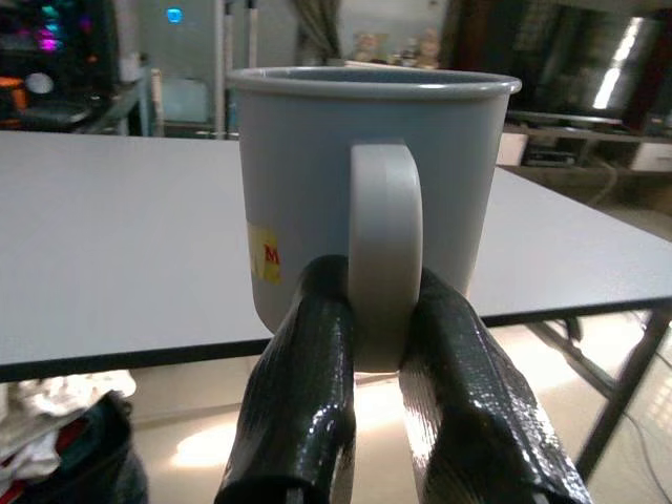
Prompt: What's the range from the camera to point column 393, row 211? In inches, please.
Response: 2.9 inches.

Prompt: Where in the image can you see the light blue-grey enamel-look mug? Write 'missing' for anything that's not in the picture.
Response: column 362, row 201

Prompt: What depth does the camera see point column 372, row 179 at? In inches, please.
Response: 3.0 inches.

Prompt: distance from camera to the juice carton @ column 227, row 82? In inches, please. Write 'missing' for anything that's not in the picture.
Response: missing

